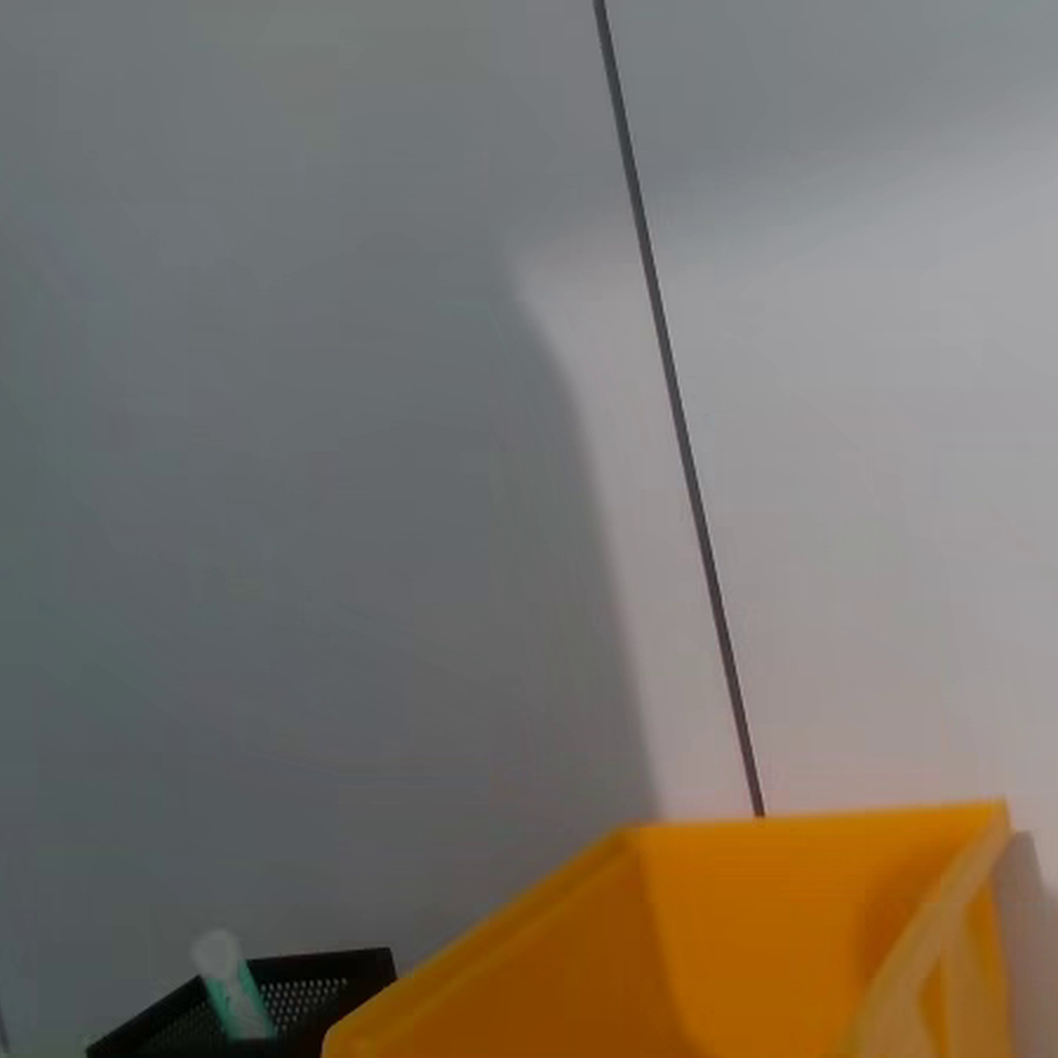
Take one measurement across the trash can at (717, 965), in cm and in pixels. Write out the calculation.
Real size ≈ 18.4 cm
Endpoints: (422, 965), (998, 965)
Size in pixels = 998 − 422 = 576 px
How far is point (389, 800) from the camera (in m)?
0.589
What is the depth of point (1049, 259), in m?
0.458
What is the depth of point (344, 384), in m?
0.572
